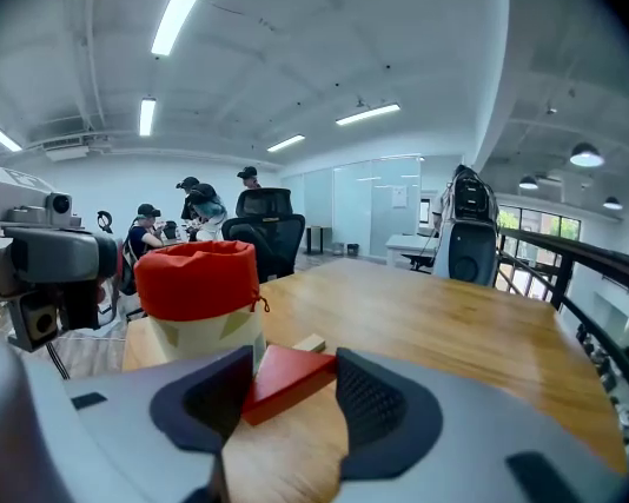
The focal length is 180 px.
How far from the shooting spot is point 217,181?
4.199 meters

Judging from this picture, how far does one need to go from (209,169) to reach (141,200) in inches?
73.21

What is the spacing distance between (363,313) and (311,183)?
16.895 ft

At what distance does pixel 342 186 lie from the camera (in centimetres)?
461.7

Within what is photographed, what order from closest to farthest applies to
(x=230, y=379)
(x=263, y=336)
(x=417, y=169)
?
(x=230, y=379)
(x=263, y=336)
(x=417, y=169)

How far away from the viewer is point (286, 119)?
3.921 meters

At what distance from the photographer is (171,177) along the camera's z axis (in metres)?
3.316

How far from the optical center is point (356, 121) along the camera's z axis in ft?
12.367

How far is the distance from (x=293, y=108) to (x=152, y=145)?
3361 mm

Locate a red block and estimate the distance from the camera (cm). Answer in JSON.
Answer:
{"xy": [289, 379], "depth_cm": 8.0}

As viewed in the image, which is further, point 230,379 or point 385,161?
point 385,161

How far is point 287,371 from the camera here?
0.085 metres

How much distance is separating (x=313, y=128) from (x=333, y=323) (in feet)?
17.457

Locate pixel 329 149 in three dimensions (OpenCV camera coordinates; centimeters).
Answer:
(44.2, -283.3, 460.4)

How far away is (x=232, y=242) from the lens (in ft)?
0.999

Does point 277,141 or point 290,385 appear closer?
point 290,385

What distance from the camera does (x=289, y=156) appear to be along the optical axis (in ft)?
17.691

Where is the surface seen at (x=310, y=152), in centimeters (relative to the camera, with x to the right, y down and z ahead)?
(-8.2, -294.2, 495.8)
